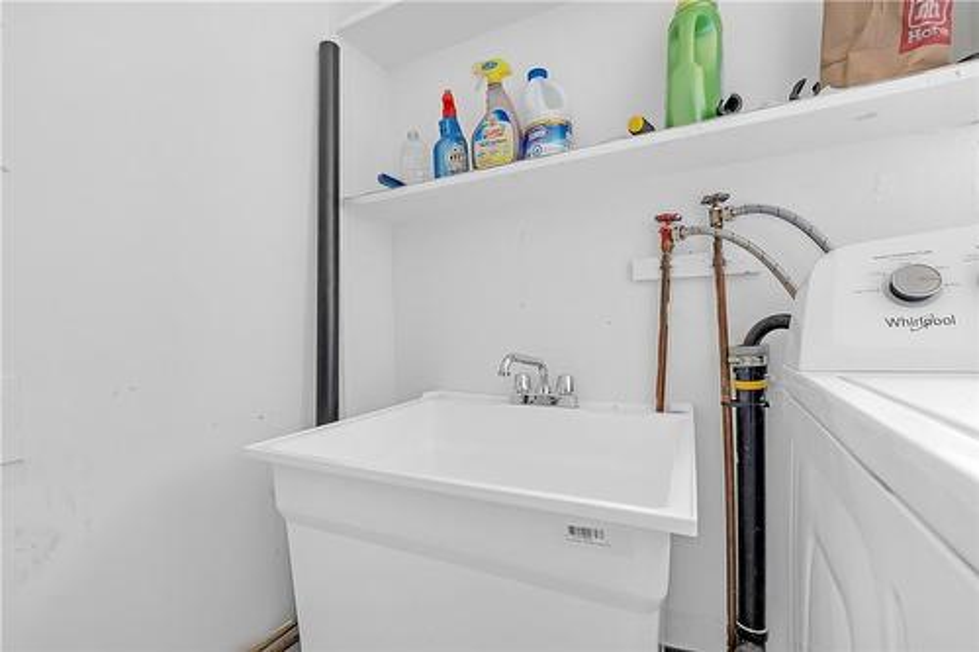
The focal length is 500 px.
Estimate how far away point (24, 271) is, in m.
0.872
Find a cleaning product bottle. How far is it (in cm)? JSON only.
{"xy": [496, 120], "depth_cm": 126.5}
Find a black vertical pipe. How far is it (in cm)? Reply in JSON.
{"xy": [327, 237], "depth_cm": 131.0}
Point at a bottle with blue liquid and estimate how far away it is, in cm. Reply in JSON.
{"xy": [545, 118], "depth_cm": 120.4}
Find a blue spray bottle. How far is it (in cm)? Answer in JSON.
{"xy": [451, 141], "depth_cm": 135.3}
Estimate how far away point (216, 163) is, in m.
1.134
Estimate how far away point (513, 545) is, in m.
0.802
